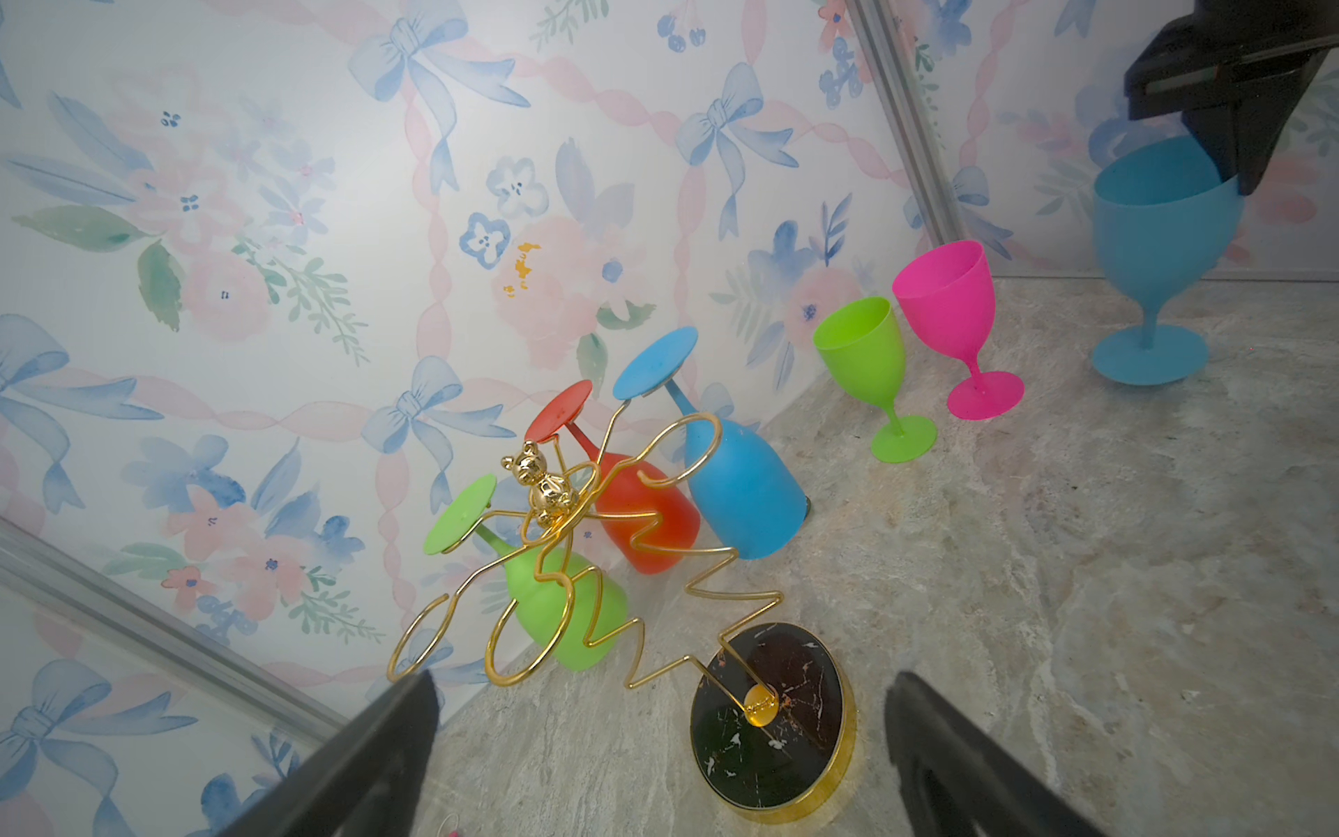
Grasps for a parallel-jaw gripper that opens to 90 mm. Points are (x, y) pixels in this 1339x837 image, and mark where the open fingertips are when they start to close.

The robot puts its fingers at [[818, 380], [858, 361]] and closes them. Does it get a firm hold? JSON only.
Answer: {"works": false, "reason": "slips"}

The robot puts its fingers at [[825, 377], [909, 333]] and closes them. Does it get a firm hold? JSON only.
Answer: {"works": true}

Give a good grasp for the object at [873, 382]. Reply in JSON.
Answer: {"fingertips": [[828, 379], [909, 331]]}

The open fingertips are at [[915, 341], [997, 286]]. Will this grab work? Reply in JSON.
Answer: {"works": true}

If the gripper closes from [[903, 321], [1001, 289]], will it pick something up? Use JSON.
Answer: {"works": true}

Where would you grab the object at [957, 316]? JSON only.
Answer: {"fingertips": [[903, 326], [999, 287]]}

